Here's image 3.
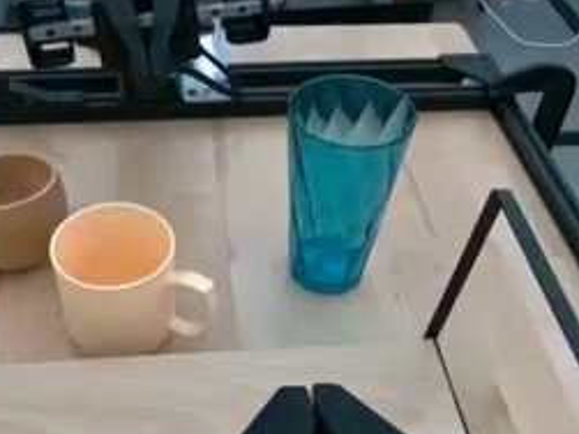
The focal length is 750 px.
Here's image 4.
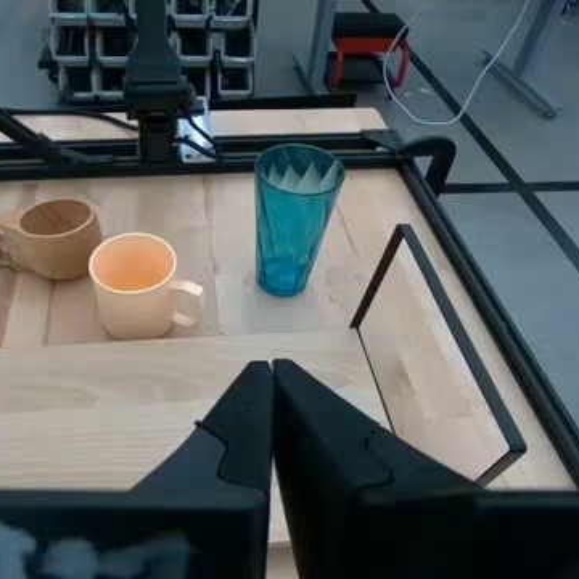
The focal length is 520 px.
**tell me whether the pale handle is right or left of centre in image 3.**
left

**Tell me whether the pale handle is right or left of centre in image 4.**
left

